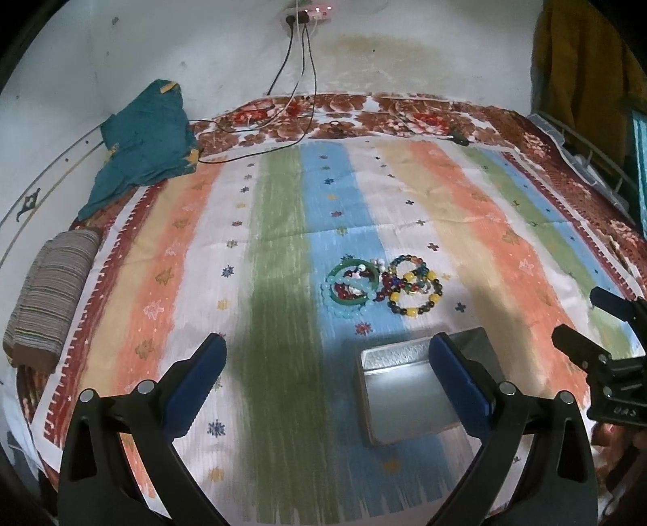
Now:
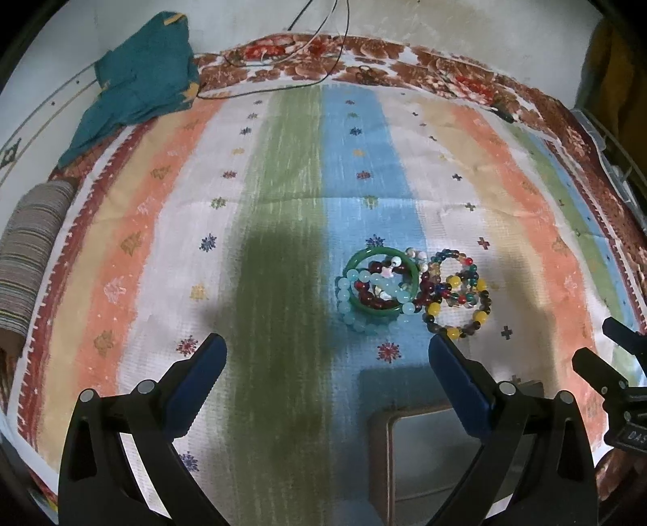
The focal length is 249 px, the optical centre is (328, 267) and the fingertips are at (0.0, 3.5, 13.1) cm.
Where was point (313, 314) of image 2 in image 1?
[306, 309]
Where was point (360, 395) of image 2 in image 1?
[344, 358]
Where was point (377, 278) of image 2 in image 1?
[348, 280]
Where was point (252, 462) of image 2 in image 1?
[267, 415]
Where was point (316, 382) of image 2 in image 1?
[311, 351]
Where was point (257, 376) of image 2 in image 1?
[269, 351]
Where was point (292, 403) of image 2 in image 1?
[294, 366]
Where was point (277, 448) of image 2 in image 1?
[286, 399]
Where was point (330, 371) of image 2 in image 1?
[321, 343]
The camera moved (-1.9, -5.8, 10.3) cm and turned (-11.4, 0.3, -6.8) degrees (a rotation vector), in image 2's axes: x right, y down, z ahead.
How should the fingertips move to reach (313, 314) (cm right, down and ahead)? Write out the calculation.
Match in image 1: (306, 309)
Lens distortion: small
Without the rotation = (306, 309) rotated by (11.4, -0.3, 6.8) degrees = (303, 256)
Shift in y = 256 - 314 = -58 px
Pixels from centre = 256 - 267 = -11 px
Depth = (focal length · move down - pixels from centre · move ahead) / shift = (249 · (-5.8) - (-11) · 10.3) / (-58) = (-1444.2 - (-113.3)) / (-58) = -1330.9 / (-58) = 22.9 cm
Right of the camera = (x - centre x) · depth / focal length = (313 - 328) · 22.9 / 249 = -1.4 cm
Down from the camera = (y - centre y) · depth / focal length = (314 - 267) · 22.9 / 249 = 4.3 cm
From the fingertips = (right, down, depth) - fingertips = (-1.4, 4.3, 22.9) - (0.0, 3.5, 13.1) = (-1.4, 0.8, 9.8) cm
Between the fingers? no
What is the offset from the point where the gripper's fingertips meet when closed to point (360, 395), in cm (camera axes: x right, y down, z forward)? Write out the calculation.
Match in image 1: (344, 358)
Lens distortion: too large to triangulate
Depth by eye ≈ 19.3 cm
Right of the camera ≈ 2.8 cm
Down from the camera ≈ 11.1 cm
From the fingertips = (right, down, depth) - fingertips = (2.8, 11.1, 19.3) - (0.0, 3.5, 13.1) = (2.8, 7.6, 6.2) cm
Between the fingers? no
